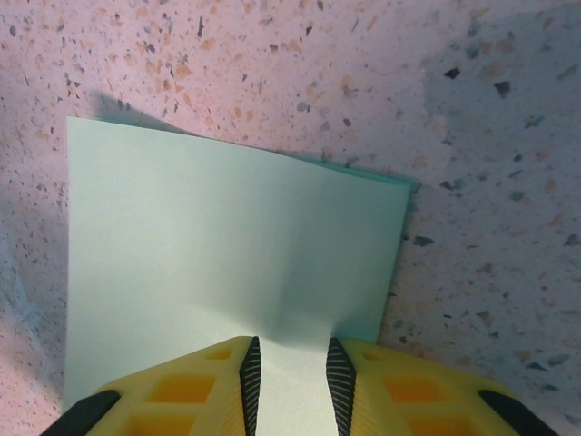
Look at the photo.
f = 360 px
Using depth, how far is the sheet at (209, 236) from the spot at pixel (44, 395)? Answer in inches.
6.6

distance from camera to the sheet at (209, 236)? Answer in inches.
3.9

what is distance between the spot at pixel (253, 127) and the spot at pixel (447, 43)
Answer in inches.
1.7

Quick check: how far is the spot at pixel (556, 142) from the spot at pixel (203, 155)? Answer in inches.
3.0

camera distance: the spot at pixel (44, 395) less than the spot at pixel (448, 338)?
no

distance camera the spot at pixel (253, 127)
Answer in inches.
3.3

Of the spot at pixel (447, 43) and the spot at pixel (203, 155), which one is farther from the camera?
spot at pixel (203, 155)

